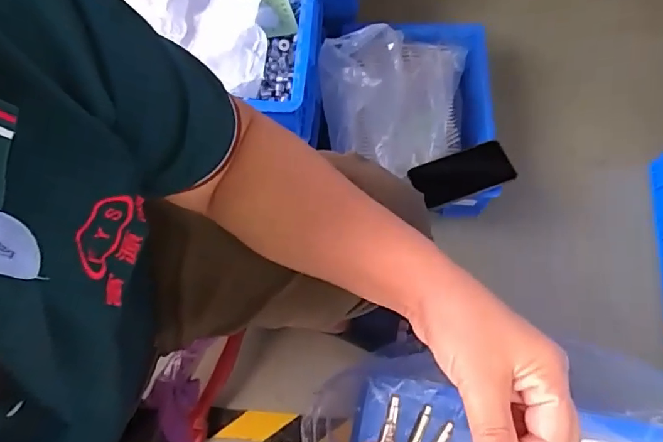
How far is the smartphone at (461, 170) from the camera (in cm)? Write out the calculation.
Opposite edges: (416, 190), (507, 156)
Physical span across the line of sight ≈ 15.6 cm
Span in pixels = sqrt((507 - 416)^2 + (190 - 156)^2) = 97 px
Focal length ≈ 480 px
Distance from the camera = focal length * physical span / span in pixels = 480 * 15.6 / 97 = 77.2 cm
